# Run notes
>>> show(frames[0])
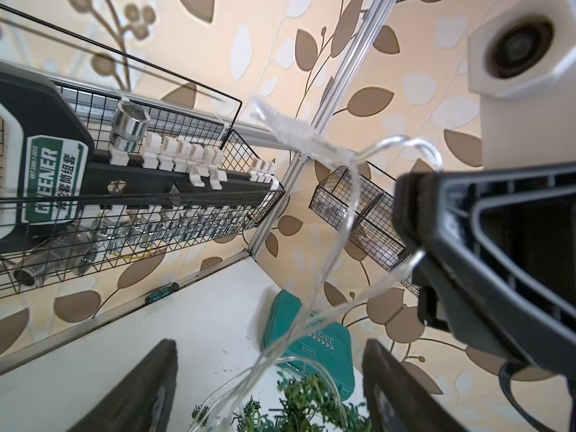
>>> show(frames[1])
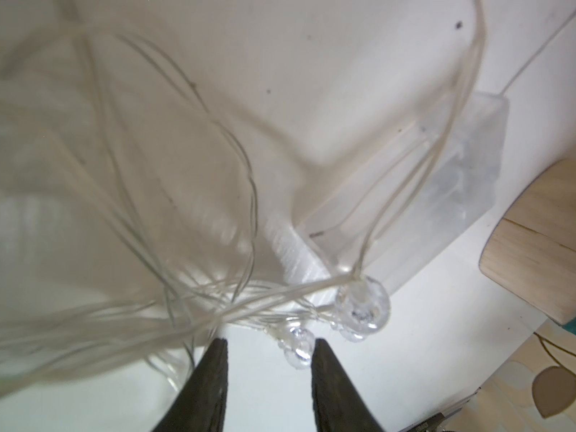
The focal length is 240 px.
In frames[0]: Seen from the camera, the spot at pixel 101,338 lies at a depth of 434 millimeters.
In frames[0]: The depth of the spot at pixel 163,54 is 294 millimeters.
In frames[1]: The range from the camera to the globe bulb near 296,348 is 132 millimeters.
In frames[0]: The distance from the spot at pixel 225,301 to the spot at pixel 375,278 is 436 millimeters.
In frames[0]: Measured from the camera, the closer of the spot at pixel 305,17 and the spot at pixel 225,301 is the spot at pixel 305,17.
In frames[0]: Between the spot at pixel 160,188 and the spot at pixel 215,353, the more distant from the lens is the spot at pixel 215,353.
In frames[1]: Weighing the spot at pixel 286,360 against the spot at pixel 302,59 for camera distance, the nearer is the spot at pixel 302,59.
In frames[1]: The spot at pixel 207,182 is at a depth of 65 millimeters.
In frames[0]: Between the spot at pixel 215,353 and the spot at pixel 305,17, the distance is 670 millimeters.
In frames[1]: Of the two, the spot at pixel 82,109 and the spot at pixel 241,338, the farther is the spot at pixel 241,338.
